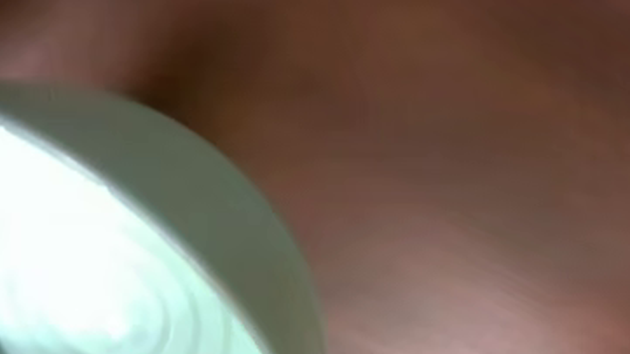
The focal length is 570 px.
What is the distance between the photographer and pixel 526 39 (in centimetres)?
15.5

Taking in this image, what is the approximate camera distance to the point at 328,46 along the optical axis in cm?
15.4

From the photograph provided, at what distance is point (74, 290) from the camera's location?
0.127 metres

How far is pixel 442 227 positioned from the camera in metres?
0.171

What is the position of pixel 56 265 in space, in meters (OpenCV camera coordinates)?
(-0.057, 0.020, 0.126)

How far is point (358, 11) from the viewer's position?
0.151 m

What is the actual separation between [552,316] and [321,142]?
97 millimetres

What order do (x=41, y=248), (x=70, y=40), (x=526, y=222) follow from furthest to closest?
1. (x=526, y=222)
2. (x=70, y=40)
3. (x=41, y=248)

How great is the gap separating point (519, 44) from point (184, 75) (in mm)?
92

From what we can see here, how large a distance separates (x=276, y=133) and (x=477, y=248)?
7.2 centimetres

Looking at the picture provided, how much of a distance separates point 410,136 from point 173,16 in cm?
7.2

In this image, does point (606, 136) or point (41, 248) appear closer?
point (41, 248)

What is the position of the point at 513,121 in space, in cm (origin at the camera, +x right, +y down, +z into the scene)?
(5.7, -1.6, 16.2)

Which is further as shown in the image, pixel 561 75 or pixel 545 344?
pixel 545 344

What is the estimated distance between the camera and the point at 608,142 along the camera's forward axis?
0.541ft

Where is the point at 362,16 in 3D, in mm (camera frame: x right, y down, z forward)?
(13, -43, 151)

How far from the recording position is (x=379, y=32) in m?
0.153

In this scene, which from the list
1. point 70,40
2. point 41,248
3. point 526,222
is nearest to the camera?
point 41,248

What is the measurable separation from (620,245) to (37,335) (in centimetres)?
16.8

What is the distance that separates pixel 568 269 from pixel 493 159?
0.047m

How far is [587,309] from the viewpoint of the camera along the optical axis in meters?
0.183

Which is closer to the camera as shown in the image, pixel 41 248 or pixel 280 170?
pixel 41 248

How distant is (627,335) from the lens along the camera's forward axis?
0.187m
